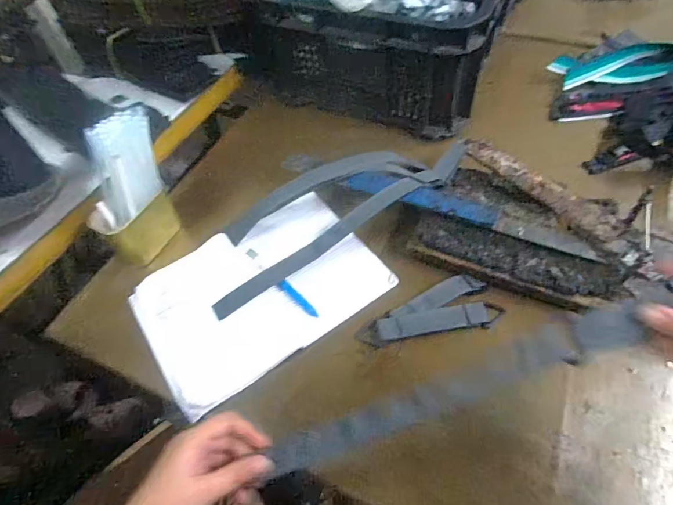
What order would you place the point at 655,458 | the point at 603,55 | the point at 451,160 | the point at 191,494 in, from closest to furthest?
the point at 191,494 < the point at 655,458 < the point at 451,160 < the point at 603,55

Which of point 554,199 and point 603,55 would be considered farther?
point 603,55

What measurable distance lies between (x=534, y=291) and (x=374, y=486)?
0.28 m

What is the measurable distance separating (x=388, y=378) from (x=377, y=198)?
222 mm

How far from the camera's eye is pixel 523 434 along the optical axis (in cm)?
43.8

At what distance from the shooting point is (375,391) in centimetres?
48.0

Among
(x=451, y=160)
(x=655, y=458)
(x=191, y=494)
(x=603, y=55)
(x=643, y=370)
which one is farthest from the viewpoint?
(x=603, y=55)

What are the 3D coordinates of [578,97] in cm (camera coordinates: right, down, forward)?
(40.6, -26.0, 71.0)

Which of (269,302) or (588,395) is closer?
(588,395)

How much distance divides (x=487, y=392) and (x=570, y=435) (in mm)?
86

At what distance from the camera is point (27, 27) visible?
32.16 inches

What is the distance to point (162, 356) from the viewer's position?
50.0 centimetres

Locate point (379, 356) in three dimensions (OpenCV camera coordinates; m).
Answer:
(0.050, 0.121, 0.494)

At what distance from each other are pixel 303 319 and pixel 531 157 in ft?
1.46

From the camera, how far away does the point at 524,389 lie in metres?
0.46

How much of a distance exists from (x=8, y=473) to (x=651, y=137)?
1084mm

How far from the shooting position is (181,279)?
1.848ft

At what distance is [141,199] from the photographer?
55.2cm

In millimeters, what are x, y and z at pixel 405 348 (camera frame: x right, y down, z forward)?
(81, 112, 495)

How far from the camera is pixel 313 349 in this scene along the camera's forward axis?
0.50m

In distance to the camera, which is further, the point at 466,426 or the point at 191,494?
the point at 466,426

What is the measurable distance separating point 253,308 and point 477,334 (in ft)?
0.89

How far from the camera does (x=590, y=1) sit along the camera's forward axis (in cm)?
97.9
